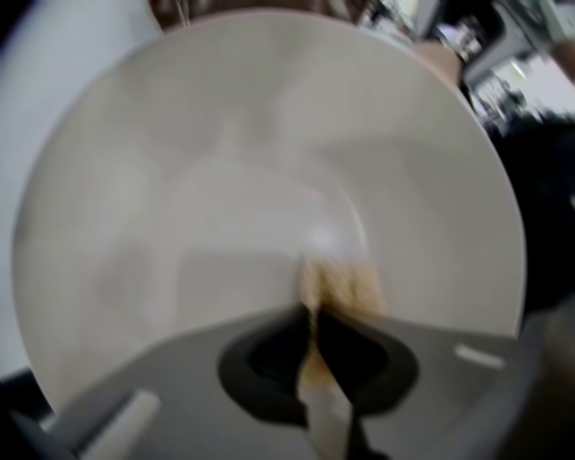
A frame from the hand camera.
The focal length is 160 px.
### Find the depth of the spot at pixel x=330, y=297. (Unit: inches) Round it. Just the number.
5

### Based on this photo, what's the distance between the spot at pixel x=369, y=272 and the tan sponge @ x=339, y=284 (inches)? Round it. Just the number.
1

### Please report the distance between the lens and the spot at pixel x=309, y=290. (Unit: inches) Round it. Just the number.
5

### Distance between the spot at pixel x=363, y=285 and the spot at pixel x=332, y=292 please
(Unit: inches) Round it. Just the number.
1

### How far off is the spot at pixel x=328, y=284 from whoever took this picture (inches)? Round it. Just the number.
5

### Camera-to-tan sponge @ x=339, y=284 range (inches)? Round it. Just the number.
5

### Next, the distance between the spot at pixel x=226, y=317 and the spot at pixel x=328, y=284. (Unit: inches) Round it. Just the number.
4

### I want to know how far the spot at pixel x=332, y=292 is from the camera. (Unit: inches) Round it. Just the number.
5

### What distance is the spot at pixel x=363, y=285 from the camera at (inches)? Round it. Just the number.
5

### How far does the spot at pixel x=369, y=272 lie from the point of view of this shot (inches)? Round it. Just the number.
5

